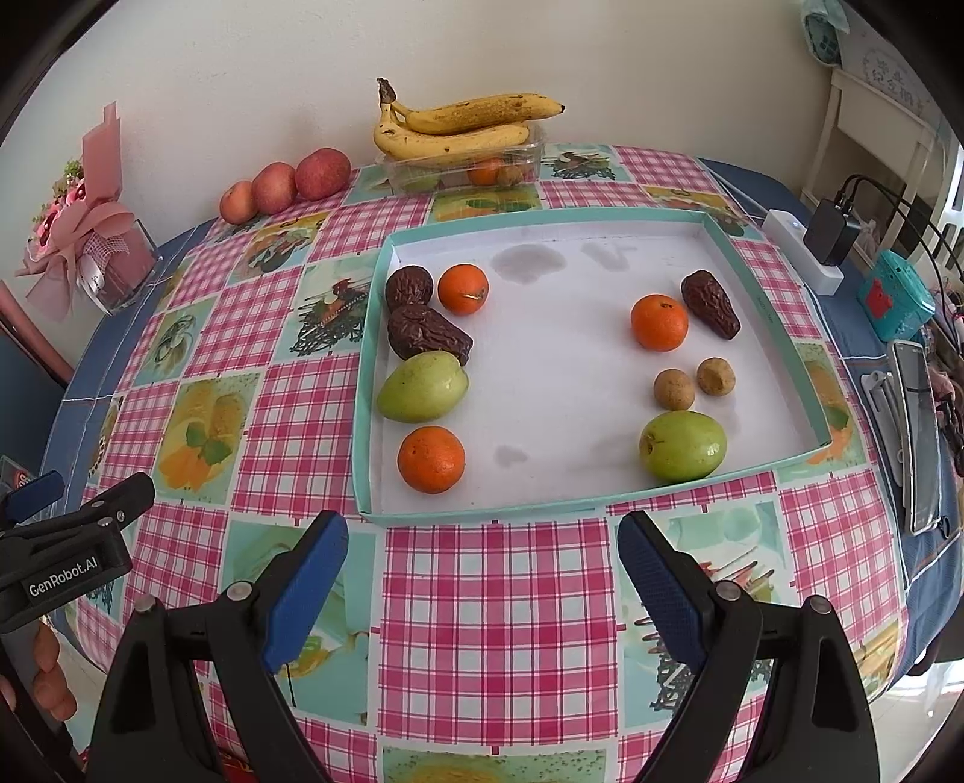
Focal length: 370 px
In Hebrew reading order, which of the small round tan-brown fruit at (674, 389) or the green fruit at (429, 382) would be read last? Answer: the green fruit
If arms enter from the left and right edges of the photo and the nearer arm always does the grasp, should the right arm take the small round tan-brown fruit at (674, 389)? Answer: yes
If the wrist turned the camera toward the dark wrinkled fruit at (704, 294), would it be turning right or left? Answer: right
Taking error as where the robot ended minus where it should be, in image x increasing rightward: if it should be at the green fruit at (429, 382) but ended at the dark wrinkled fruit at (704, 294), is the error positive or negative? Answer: positive
